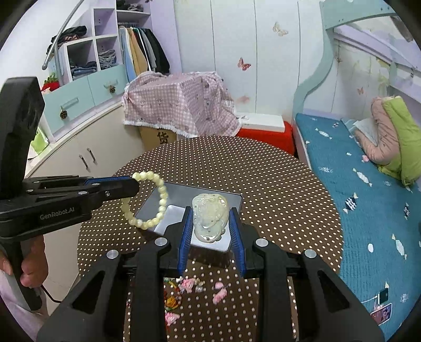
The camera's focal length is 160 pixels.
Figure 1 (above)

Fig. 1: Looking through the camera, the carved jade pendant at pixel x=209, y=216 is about 119mm away.
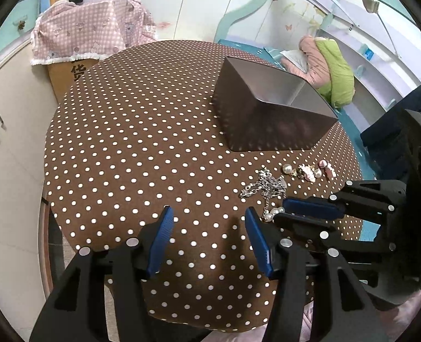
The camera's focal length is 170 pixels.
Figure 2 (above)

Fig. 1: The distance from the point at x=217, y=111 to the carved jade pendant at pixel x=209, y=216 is 1262mm.
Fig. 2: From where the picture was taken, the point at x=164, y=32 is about 1061mm away.
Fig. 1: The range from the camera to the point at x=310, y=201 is 282mm.
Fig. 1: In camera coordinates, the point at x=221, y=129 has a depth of 1348mm.
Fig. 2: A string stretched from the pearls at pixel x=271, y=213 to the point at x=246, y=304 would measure 88mm.
